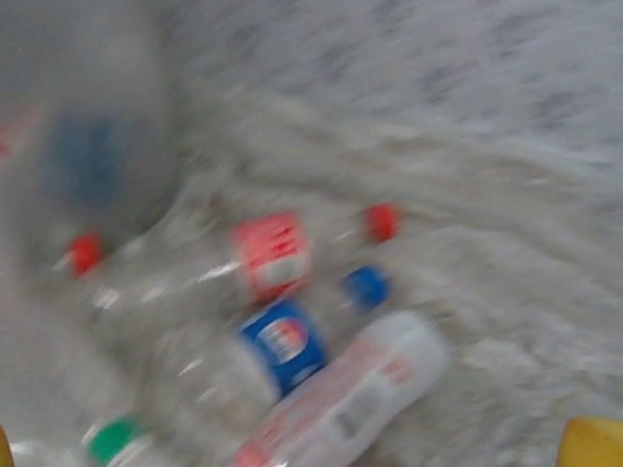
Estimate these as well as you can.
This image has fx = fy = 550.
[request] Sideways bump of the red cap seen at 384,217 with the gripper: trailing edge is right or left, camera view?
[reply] left
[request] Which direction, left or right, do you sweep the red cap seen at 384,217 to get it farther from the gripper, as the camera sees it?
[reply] right
